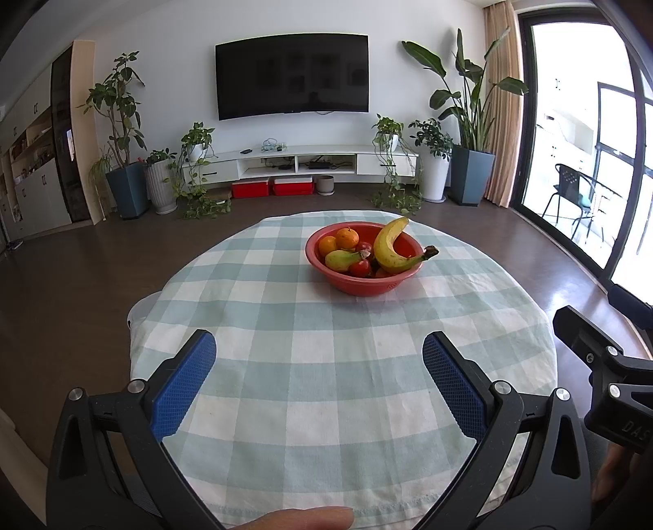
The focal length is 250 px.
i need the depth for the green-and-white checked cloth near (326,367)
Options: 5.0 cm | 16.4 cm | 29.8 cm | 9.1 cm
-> 29.8 cm
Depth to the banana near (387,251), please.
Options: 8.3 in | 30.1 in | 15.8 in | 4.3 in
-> 15.8 in
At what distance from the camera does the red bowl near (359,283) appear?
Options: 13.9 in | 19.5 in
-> 13.9 in
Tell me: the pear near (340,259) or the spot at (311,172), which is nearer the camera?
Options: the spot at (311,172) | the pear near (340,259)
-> the pear near (340,259)
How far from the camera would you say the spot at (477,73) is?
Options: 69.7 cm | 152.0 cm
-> 152.0 cm
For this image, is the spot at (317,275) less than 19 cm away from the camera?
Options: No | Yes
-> No
